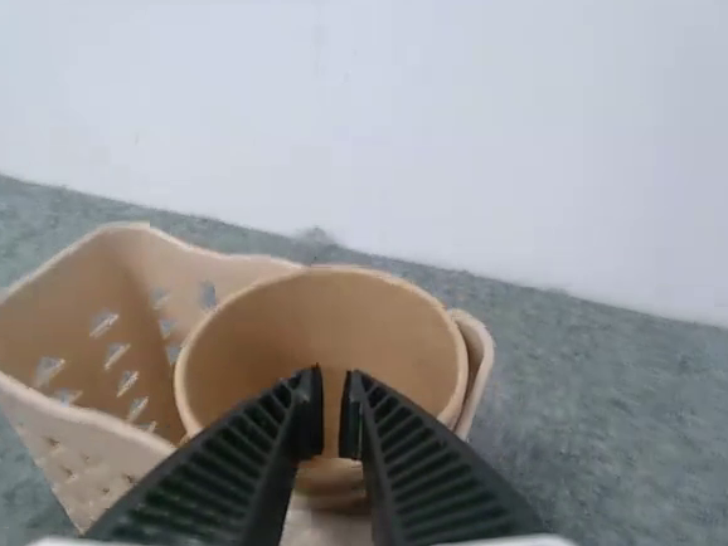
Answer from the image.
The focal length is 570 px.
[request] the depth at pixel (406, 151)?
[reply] About 432 mm.
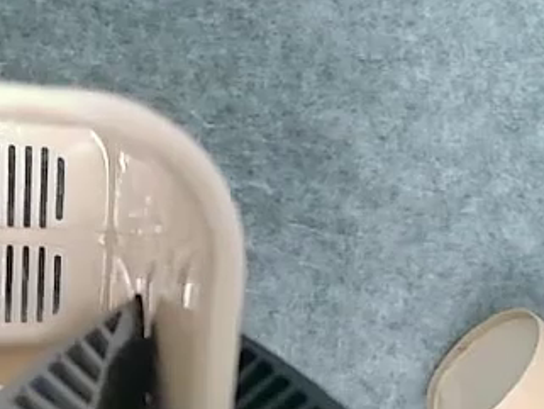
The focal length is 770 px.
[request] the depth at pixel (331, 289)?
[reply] About 254 mm.
